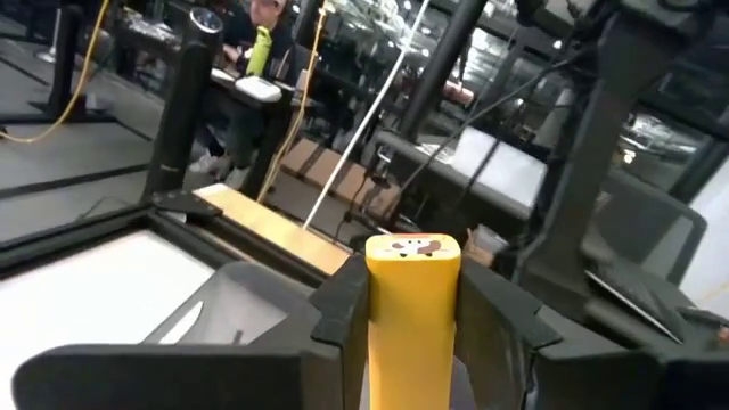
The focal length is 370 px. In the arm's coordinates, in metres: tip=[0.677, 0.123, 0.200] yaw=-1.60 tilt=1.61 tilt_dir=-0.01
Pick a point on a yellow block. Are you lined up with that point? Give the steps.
Yellow block: pixel (412, 297)
Spot straight below the gripper: below the picture
Gap right in the picture ≈ 0.001 m
Gap up in the picture ≈ -0.016 m, ignoring height (the point only appears above the landing spot because of the viewpoint)
Picture right, in the arm's axes = (cos(yaw), sin(yaw)) = (cos(-1.60), sin(-1.60)) = (-0.029, -1.000)
Picture up, in the arm's axes = (-sin(yaw), cos(yaw)) = (1.000, -0.029)
Move = gap right × picture right + gap up × picture up = 0.001 × (-0.029, -1.000) + (-0.016) × (1.000, -0.029) = (-0.016, -0.001) m
New position = tip + move = (0.677, 0.123) + (-0.016, -0.001) = (0.661, 0.122) m
Length of the move = √((-0.016)² + (-0.001)²) = 0.016 m
Lined up (within 0.02 m)? 0.016 < 0.02, so yes
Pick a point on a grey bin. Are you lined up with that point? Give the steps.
Grey bin: pixel (232, 298)
Spot straight below the gripper: below the picture
Gap right in the picture ≈ -0.063 m
Gap up in the picture ≈ 0.142 m
Picture right, in the arm's axes = (cos(yaw), sin(yaw)) = (cos(-1.60), sin(-1.60)) = (-0.029, -1.000)
Picture up, in the arm's axes = (-sin(yaw), cos(yaw)) = (1.000, -0.029)
Move = gap right × picture right + gap up × picture up = -0.063 × (-0.029, -1.000) + 0.142 × (1.000, -0.029) = (0.144, 0.059) m
New position = tip + move = (0.677, 0.123) + (0.144, 0.059) = (0.821, 0.182) m
Length of the move = √(0.144² + 0.059²) = 0.156 m
Lined up (within 0.02 m)? 0.156 ≥ 0.02, so no
